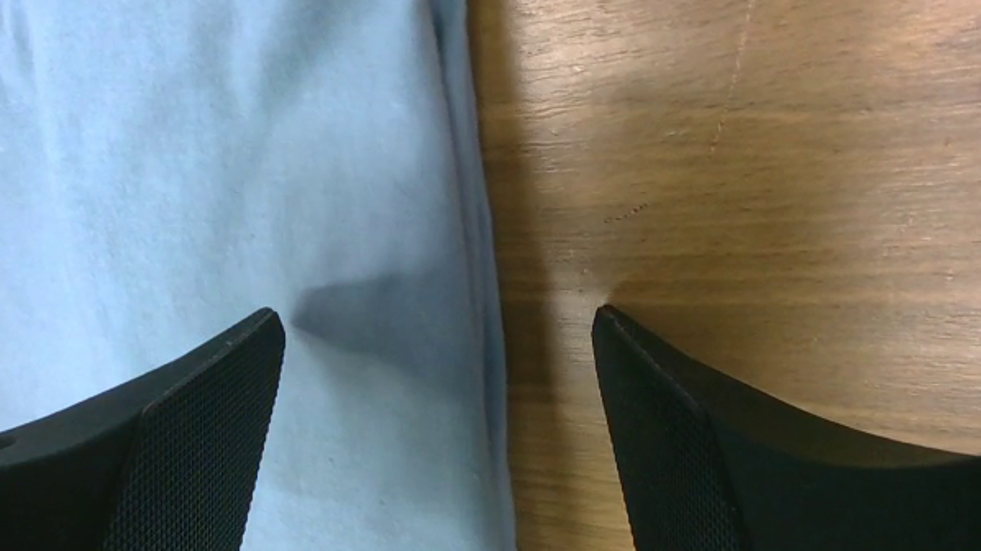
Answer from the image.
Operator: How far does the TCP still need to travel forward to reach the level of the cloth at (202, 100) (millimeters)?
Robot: 41 mm.
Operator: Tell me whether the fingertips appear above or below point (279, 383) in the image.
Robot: Above.
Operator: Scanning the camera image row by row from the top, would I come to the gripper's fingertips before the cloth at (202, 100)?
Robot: No.
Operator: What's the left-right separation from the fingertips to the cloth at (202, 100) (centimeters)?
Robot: Left 5.4 cm.
